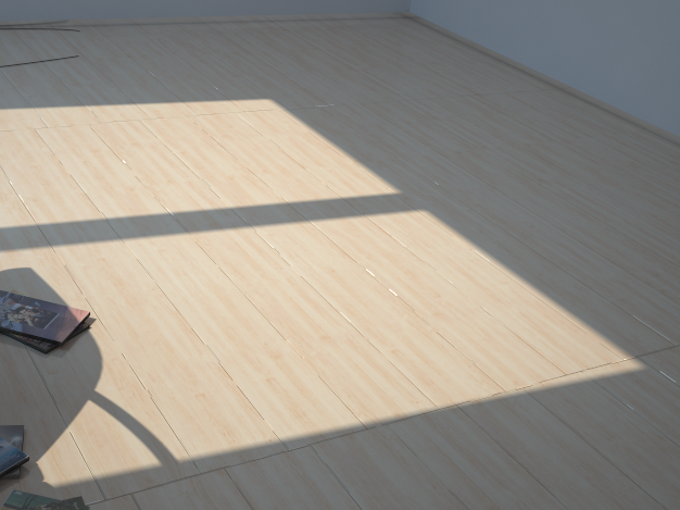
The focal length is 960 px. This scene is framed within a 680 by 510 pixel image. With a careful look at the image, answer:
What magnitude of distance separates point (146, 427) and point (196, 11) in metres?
4.18

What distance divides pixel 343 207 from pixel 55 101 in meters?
1.62

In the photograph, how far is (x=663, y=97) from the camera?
17.3 ft

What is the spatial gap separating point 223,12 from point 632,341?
3.93 m

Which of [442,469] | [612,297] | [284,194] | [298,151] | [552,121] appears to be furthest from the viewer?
[552,121]

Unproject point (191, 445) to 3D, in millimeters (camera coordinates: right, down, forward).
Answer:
(-386, 494, 2488)

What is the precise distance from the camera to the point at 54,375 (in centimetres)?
267

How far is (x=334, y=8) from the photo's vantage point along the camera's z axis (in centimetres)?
669

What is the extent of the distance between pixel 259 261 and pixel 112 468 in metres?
1.21

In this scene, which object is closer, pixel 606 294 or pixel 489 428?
pixel 489 428

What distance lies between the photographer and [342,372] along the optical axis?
2.88 m

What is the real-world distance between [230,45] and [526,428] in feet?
12.3

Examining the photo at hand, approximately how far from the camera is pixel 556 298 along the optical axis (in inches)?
137

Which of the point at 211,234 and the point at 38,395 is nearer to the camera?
the point at 38,395

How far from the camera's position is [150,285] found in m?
3.18

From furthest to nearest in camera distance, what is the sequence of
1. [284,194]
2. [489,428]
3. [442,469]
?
[284,194] → [489,428] → [442,469]

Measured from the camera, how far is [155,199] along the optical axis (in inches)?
149

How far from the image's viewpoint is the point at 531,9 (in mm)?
6013

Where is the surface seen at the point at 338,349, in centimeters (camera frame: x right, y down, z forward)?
(-1, 29, 299)

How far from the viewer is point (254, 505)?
2.33m

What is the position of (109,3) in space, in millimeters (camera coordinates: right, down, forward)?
(-1410, -1533, 5830)

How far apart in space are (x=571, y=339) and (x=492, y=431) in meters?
0.65

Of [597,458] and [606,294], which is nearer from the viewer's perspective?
[597,458]
